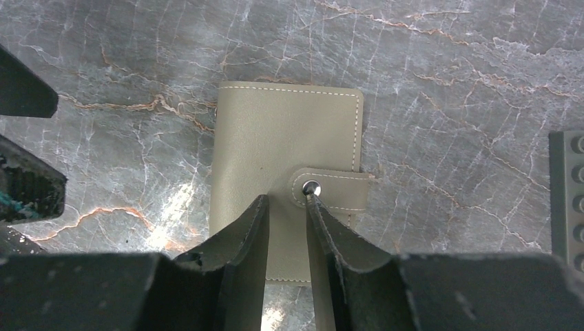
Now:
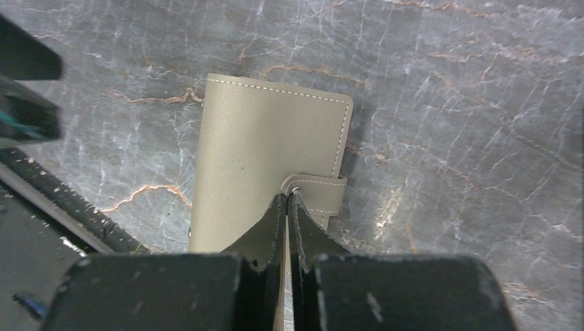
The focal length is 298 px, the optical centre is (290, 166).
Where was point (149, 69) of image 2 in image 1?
[109, 70]
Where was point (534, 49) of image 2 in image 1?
[508, 79]
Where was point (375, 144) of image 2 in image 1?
[365, 163]
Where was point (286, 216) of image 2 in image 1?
on the gripper
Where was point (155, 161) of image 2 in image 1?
[112, 178]
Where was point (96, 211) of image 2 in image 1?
[22, 240]
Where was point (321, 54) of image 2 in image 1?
[310, 67]
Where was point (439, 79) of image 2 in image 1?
[427, 101]
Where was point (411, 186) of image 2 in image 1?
[401, 206]
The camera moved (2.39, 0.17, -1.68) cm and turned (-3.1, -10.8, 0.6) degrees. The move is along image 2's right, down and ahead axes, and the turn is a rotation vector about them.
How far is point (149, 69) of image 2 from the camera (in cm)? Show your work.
In image 1: (109, 70)
Lens distortion: small
Without the rotation = (109, 70) rotated by (3.1, 10.8, -0.6) degrees = (175, 63)
Disparity in x = 175 - 149 = 26 px
Pixels from centre = 175 - 290 = -115 px
Depth = (focal length * move right - pixels from centre * move ahead) / disparity = (298 * 2.39 - (-115) * (-1.68)) / 26 = (712.22 - 193.2) / 26 = 519.02 / 26 = 20.0 cm
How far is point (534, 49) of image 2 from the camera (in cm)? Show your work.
In image 1: (508, 79)
Lens distortion: small
Without the rotation = (508, 79) rotated by (3.1, 10.8, -0.6) degrees = (614, 40)
Disparity in x = 614 - 534 = 80 px
Pixels from centre = 614 - 290 = 324 px
Depth = (focal length * move right - pixels from centre * move ahead) / disparity = (298 * 2.39 - 324 * (-1.68)) / 80 = (712.22 - (-544.32)) / 80 = 1256.54 / 80 = 15.7 cm
